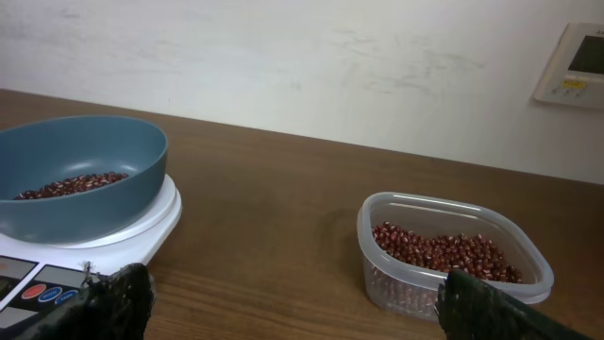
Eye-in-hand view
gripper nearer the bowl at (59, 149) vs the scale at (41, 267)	scale
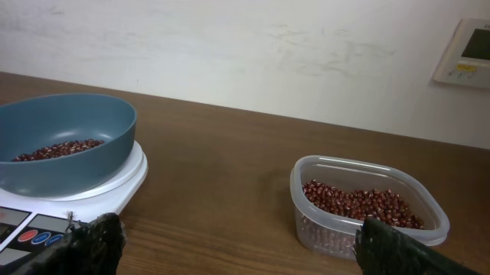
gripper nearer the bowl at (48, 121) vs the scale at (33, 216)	scale
